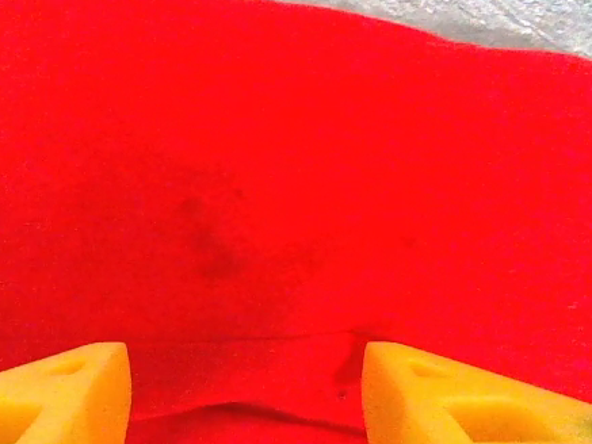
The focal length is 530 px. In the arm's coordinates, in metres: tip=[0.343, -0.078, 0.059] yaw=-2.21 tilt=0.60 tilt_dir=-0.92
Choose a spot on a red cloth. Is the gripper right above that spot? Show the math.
Red cloth: at (239, 186)
Where the gripper would land: (216, 335)
Error right in the image ≈ 0.005 m
Error up in the image ≈ 0.037 m
Image right, in the arm's axes = (cos(yaw), sin(yaw)) = (cos(-2.21), sin(-2.21)) = (-0.597, -0.803)
Image up, in the arm's axes = (-sin(yaw), cos(yaw)) = (0.803, -0.597)
Move = error right * image right + error up * image up = 0.005 * (-0.597, -0.803) + 0.037 * (0.803, -0.597) = (0.027, -0.026) m
Goal = tip + move = (0.343, -0.078) + (0.027, -0.026) = (0.370, -0.104) m
Length of the move = sqrt(0.027^2 + (-0.026)^2) = 0.037 m
Lined up (within 0.02 m)? 0.037 >= 0.02, so no
